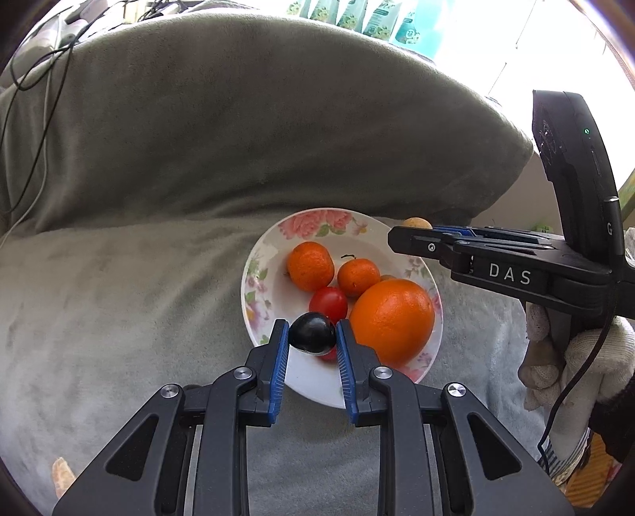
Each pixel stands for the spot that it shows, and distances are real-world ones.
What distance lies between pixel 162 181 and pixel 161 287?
0.371 ft

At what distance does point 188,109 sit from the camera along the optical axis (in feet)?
0.501

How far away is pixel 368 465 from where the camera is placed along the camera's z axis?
0.140 m

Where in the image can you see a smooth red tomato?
(328, 304)

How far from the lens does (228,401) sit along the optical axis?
0.204ft

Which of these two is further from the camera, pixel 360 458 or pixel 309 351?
pixel 360 458

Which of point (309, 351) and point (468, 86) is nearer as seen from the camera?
point (309, 351)

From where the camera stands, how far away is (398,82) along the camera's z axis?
0.532ft

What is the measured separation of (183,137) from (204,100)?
0.041 m

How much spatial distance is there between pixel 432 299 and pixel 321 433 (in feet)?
0.508

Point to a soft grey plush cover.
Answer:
(139,298)

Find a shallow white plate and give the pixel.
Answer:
(254, 278)

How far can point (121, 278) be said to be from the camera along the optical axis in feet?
0.555

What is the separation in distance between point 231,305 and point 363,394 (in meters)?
0.145

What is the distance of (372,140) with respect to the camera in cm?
21.6

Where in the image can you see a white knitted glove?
[605,357]

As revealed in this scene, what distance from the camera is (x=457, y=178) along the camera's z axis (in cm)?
27.0

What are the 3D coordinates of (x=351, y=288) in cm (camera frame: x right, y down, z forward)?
(3.1, 2.0, 19.7)

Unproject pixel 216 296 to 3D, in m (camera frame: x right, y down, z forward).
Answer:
(-0.079, 0.027, 0.189)

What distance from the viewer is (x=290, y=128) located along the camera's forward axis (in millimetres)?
193

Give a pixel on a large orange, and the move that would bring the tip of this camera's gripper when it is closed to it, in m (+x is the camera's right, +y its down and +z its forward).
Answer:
(392, 320), offset (0.052, 0.002, 0.020)

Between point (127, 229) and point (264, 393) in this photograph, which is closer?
point (264, 393)
